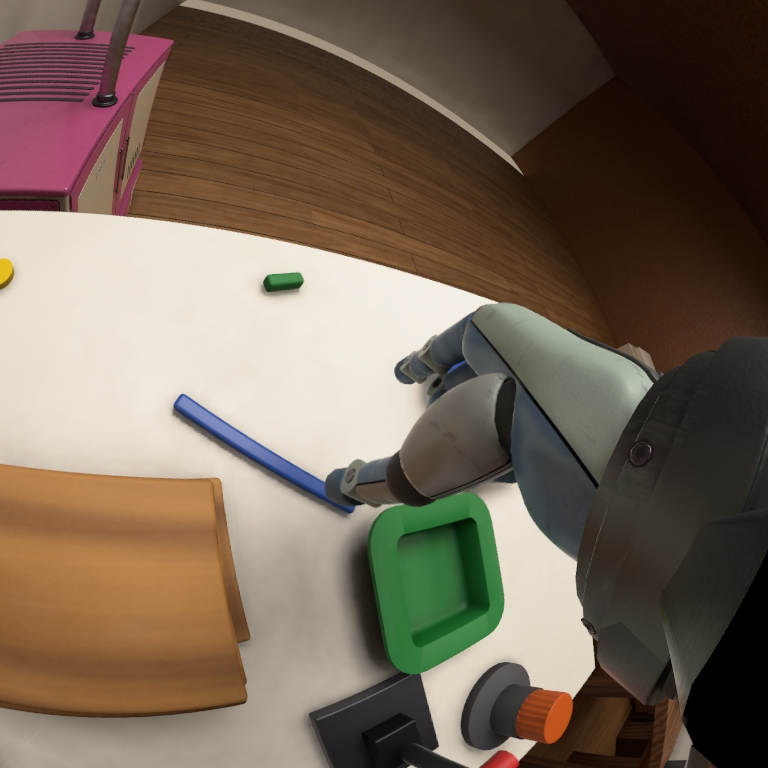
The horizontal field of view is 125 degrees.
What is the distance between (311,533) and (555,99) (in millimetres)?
7089

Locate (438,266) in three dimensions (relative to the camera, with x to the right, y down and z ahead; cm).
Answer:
(31.3, -67.5, 192.8)

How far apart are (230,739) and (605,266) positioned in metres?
5.753

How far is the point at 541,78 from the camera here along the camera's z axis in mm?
3780

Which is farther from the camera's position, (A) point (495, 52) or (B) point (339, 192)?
(A) point (495, 52)

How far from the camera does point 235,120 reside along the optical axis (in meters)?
1.417

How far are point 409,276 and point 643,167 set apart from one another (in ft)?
19.512

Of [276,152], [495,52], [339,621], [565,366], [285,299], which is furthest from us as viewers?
[495,52]

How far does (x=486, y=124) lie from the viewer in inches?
186.86

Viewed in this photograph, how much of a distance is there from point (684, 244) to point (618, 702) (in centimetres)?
531.5

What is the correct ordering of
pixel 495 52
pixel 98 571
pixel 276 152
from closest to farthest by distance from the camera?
1. pixel 98 571
2. pixel 276 152
3. pixel 495 52

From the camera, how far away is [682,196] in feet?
10.455

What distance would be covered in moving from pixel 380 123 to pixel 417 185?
866 mm

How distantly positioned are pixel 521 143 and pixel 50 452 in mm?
7353

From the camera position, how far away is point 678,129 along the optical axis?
2.904 m

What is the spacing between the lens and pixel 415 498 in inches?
3.76

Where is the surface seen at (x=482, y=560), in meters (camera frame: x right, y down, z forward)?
(0.081, 0.144, 0.255)

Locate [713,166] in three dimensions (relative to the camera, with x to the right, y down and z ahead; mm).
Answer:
(4527, -2988, 2610)

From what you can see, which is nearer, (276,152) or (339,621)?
(339,621)

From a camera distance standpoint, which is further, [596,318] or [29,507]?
[596,318]

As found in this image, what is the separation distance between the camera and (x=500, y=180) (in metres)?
3.903

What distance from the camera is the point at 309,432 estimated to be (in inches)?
9.63

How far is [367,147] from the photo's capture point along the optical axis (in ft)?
6.839
